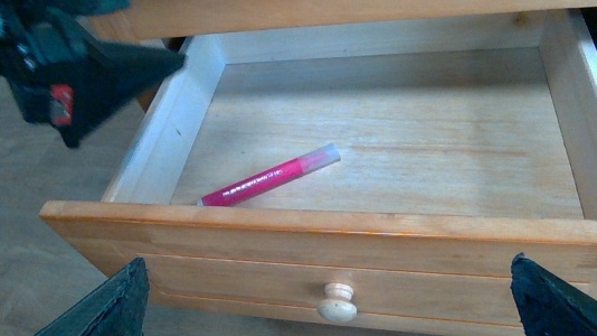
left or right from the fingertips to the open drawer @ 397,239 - right
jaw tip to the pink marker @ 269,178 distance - 11.5 inches
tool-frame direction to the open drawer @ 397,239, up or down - down
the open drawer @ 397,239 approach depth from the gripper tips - 4.1 inches
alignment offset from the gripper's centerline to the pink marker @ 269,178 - left 0.9 inches, then down 5.2 inches
